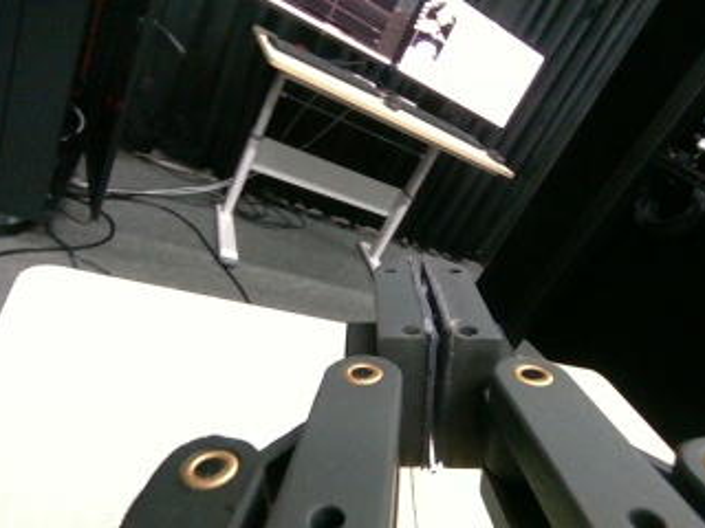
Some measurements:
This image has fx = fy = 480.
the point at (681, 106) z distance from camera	4.8 ft
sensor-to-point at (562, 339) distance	5.9 ft
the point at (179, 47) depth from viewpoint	6.3 ft
